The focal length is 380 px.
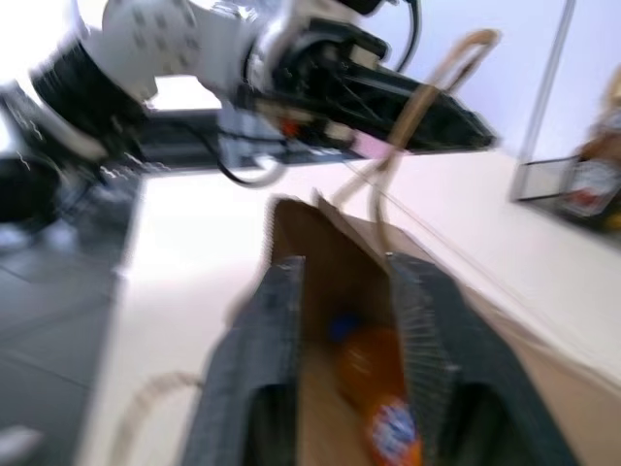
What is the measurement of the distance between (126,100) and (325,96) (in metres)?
0.15

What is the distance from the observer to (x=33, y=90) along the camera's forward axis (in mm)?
245

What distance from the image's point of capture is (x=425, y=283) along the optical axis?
7.9 centimetres

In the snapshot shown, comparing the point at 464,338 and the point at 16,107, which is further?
the point at 16,107

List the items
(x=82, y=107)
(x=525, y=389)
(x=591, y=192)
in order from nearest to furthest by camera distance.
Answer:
(x=525, y=389) → (x=82, y=107) → (x=591, y=192)

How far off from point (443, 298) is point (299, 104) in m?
0.14

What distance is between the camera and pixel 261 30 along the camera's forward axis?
7.89 inches

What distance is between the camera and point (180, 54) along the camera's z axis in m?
0.24

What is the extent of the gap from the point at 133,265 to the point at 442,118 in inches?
15.50

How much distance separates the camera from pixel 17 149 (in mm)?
255

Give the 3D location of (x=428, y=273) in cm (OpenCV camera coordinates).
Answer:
(2.6, 0.9, 8.3)

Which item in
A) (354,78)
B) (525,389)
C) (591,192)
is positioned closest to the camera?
(525,389)

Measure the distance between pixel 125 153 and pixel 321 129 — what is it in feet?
0.55

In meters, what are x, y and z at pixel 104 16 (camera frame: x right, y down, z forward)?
(-0.117, -0.126, 0.221)

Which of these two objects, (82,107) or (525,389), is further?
(82,107)

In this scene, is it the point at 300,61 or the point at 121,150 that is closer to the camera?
the point at 300,61

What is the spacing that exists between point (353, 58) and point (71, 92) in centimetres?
18.4

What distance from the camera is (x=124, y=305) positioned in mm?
381

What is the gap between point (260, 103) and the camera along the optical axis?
200 millimetres

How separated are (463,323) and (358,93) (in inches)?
5.33

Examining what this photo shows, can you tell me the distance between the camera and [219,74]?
0.752 ft

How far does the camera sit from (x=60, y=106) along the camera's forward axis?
246 mm

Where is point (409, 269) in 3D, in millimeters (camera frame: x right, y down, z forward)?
(23, 8, 85)
